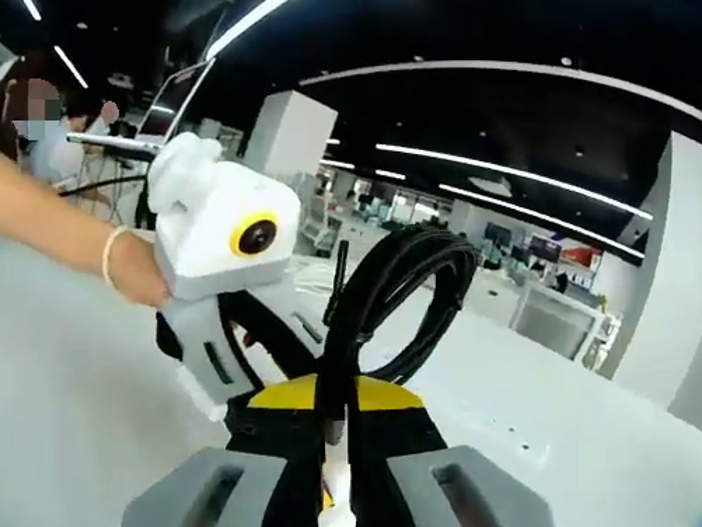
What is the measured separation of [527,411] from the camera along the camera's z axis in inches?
13.06

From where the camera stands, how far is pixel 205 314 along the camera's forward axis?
0.465ft

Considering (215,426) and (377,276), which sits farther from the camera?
(215,426)

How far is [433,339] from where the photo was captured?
162mm

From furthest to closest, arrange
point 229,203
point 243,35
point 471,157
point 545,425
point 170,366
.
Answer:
1. point 471,157
2. point 243,35
3. point 545,425
4. point 170,366
5. point 229,203

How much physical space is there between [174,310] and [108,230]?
0.10m

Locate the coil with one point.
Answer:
[415, 292]

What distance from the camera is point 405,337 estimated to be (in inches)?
19.48

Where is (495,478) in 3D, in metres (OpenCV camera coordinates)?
(0.033, 0.049, 0.049)

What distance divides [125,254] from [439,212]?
5367 mm

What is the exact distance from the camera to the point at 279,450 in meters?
0.06

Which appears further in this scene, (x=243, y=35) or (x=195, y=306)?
(x=243, y=35)

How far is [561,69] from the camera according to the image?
1.57 meters

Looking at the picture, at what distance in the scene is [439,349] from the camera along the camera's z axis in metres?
0.48

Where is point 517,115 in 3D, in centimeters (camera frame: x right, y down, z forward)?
(193.6, -165.8, 270.6)

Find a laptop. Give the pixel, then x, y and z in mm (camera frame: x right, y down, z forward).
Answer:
(170, 105), at (-467, -407, 587)

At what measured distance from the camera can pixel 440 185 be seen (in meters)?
5.02

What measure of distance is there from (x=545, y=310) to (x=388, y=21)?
8.683ft

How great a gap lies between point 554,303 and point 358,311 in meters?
1.39
